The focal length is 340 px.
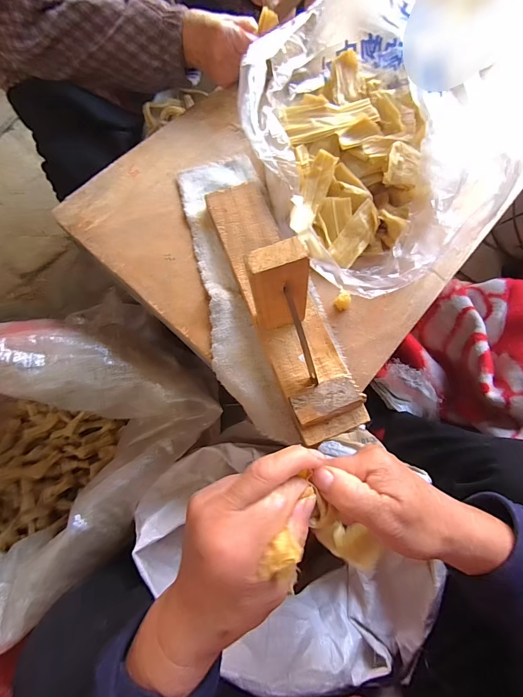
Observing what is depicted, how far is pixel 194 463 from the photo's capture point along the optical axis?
441 mm

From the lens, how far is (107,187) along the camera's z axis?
406 mm

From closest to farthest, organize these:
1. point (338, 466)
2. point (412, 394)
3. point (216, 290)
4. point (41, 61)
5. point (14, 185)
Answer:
point (338, 466), point (216, 290), point (41, 61), point (412, 394), point (14, 185)

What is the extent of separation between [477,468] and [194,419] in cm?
33.2

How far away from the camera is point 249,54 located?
0.26 m

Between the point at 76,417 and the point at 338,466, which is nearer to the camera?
the point at 338,466

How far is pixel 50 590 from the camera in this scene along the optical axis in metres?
0.38

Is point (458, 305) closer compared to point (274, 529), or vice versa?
point (274, 529)

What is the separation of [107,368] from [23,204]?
903 millimetres

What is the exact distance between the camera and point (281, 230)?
0.35 m

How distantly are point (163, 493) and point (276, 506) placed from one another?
27.5 cm

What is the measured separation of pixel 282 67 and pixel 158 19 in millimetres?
215

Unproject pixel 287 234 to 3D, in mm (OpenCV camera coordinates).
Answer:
(27, -120, 350)

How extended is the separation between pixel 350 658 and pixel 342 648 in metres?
0.01

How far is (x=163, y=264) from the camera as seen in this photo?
0.37m

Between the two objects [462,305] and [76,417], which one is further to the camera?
[462,305]

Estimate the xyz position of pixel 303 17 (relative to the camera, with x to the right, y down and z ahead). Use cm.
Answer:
(3.6, -28.4, 27.8)

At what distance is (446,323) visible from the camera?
2.263ft

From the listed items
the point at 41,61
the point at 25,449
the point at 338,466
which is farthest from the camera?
the point at 25,449

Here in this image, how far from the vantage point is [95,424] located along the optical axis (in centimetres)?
60.4

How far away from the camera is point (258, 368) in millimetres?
323

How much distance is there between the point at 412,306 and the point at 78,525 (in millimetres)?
411

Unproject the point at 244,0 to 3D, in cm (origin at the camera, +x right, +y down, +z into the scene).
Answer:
(-2.5, -51.0, 47.8)
